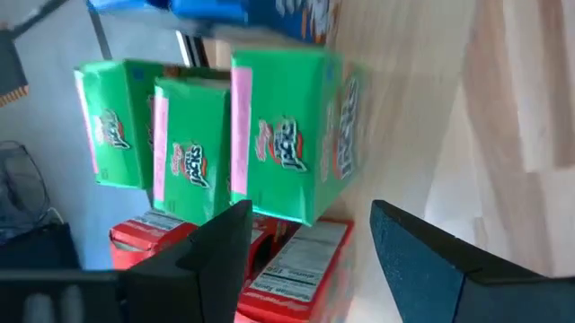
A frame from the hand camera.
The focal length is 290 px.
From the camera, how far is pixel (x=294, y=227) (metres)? About 0.231 m.
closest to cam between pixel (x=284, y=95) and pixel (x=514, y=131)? Pixel (x=284, y=95) sits closer.
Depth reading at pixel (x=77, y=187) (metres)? Depth: 2.091 m.
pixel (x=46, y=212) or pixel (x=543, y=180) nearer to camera That's pixel (x=543, y=180).
